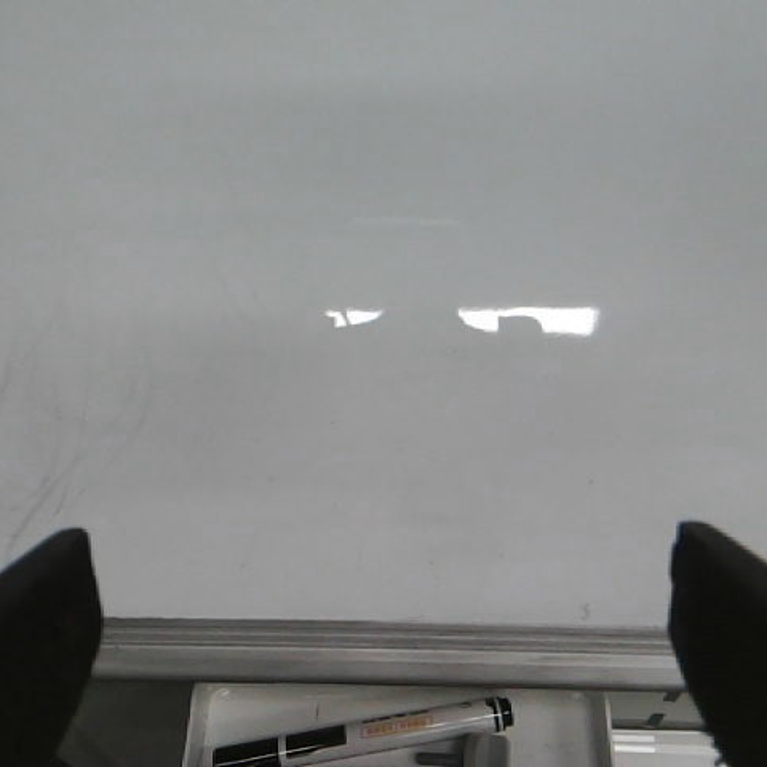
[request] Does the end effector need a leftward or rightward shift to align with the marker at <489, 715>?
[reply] I'm going with right.
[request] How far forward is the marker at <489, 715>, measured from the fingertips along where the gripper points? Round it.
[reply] Approximately 20 centimetres.
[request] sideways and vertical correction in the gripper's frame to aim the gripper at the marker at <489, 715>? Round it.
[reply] Move the gripper 5 centimetres right and 22 centimetres down.
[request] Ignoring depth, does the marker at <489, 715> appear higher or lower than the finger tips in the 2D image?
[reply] The marker at <489, 715> is lower in the 2D image.
